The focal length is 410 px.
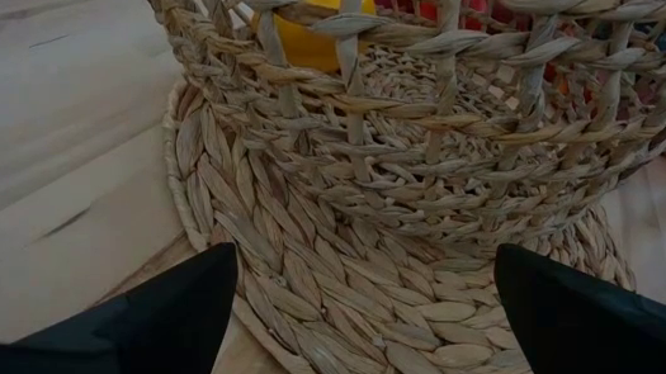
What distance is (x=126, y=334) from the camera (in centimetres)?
6.0

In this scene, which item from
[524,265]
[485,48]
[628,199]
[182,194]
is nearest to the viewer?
[524,265]

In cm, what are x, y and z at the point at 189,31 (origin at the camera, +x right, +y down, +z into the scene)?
(-5.7, -6.2, 16.3)

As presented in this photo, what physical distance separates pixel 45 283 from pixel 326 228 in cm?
12.9

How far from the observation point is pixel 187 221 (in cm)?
20.0

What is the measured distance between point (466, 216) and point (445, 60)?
9.0 cm

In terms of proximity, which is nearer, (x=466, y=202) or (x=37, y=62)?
(x=466, y=202)

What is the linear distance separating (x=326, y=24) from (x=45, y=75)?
0.193m

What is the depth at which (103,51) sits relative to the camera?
0.855ft

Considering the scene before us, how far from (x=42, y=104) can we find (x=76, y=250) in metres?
0.093

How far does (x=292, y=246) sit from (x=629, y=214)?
0.400 m

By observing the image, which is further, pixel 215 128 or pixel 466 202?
pixel 215 128

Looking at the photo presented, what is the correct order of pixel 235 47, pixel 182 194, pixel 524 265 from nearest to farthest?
pixel 524 265
pixel 235 47
pixel 182 194

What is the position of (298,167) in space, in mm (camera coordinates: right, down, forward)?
(-16, -9, 192)

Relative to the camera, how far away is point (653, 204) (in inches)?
18.48

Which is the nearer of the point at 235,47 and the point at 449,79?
the point at 449,79

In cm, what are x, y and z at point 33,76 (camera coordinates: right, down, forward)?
(-16.5, -6.1, 22.6)

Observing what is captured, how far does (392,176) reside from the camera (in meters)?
0.180

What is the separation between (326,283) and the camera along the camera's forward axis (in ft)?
0.667

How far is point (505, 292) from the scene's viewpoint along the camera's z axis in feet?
0.333

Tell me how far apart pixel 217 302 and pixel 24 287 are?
4.56 inches

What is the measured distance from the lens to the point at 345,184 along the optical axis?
0.185m

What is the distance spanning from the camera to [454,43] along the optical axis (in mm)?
117
